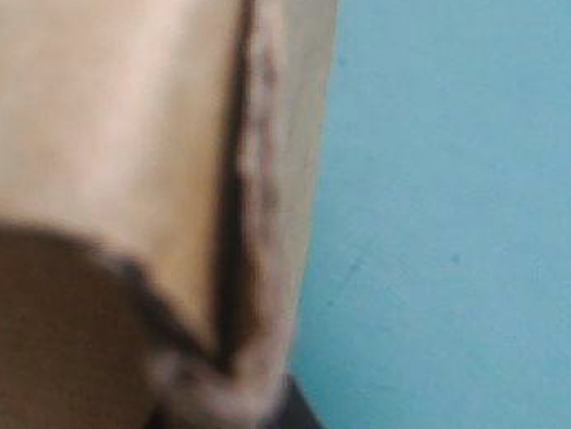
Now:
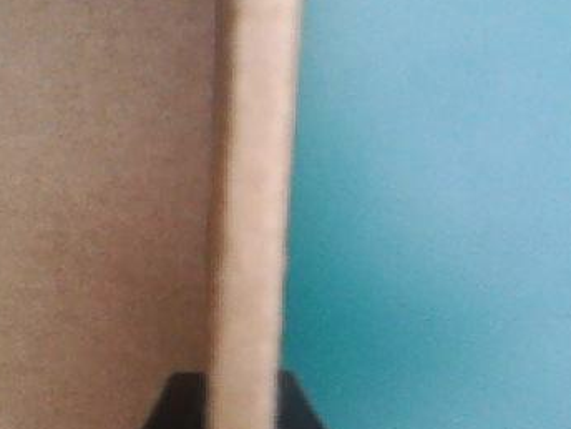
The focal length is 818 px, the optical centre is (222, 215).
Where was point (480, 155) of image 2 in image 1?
out of view
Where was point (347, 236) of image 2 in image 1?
out of view
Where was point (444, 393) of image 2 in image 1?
[426, 28]
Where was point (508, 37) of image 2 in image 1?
out of view
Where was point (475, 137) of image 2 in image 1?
out of view
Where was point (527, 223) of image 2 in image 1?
out of view
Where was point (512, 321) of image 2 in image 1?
out of view
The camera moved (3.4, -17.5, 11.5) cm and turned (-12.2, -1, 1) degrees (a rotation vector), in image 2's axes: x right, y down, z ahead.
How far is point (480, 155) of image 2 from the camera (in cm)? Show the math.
Match in image 1: out of view, so can't triangulate
Estimated depth ≈ 16.9 cm
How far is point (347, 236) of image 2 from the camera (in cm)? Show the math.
Match in image 1: out of view, so can't triangulate
Estimated depth ≈ 17.4 cm
